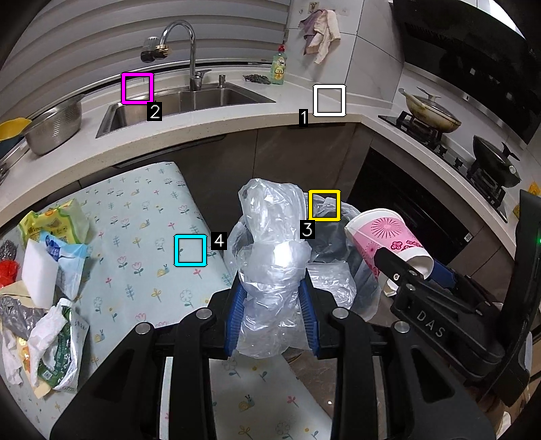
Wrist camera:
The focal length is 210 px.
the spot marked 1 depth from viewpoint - 32 inches.
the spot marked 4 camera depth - 11 inches.
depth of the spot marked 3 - 15 inches.
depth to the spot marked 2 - 25 inches.
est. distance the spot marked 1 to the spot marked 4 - 35 inches.
